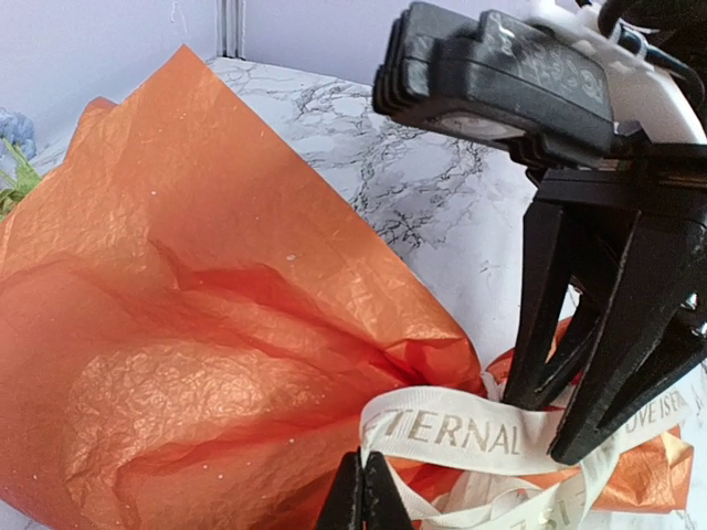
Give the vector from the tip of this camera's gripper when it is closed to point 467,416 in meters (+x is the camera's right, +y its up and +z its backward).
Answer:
(0.030, 0.011, -0.007)

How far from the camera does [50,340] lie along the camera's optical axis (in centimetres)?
11.0

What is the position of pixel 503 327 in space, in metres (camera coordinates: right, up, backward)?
(0.086, -0.033, -0.213)

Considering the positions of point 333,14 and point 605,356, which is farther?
point 333,14

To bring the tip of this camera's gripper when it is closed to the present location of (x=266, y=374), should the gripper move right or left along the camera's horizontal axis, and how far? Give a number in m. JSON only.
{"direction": "left", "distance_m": 0.039}

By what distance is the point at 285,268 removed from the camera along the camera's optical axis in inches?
5.68

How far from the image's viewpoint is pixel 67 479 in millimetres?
85

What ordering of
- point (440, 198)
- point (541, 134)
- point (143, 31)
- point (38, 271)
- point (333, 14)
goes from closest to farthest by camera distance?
point (541, 134) < point (38, 271) < point (440, 198) < point (143, 31) < point (333, 14)

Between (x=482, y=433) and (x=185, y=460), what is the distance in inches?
3.85

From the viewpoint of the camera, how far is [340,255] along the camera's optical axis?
0.146 meters

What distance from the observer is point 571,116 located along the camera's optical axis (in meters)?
0.063

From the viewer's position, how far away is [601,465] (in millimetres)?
99

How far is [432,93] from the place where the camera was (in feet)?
0.211

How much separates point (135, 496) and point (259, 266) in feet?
0.326

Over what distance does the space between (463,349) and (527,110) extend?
10.4 centimetres

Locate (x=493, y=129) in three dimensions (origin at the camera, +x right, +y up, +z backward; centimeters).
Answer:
(2.9, 3.1, -7.4)

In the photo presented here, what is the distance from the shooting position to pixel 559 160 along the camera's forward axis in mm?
74

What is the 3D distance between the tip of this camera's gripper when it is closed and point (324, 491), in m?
0.022

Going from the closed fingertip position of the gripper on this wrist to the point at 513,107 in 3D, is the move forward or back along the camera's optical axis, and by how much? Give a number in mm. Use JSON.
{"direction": "back", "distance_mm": 32}

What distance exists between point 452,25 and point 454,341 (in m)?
0.114

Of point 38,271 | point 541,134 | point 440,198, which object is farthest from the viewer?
point 440,198

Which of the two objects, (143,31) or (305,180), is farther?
(143,31)

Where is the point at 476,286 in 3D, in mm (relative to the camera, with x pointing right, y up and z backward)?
(74, -9, -231)

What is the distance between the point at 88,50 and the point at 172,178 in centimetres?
35.8

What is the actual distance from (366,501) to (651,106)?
12.0cm

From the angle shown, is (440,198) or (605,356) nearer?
(605,356)

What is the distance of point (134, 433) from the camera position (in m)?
0.111
